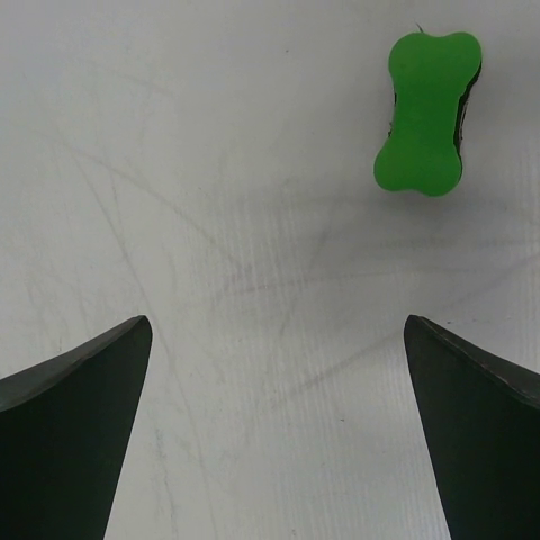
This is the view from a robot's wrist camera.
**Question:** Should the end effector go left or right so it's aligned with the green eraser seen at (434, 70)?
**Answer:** right

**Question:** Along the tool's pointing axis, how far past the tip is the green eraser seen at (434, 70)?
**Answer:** 118 mm

